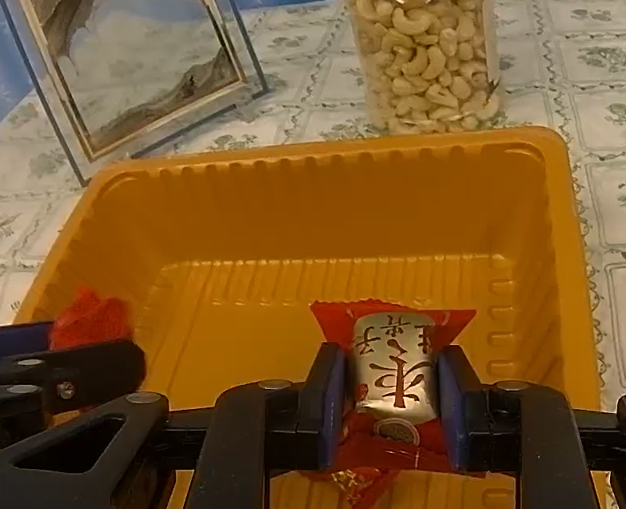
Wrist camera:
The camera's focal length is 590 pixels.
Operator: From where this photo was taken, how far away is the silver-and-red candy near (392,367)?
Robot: 132mm
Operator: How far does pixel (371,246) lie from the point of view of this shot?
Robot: 328mm
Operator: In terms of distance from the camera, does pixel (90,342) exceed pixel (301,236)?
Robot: no
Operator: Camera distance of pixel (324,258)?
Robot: 342mm
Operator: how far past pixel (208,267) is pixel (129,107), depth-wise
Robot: 79mm
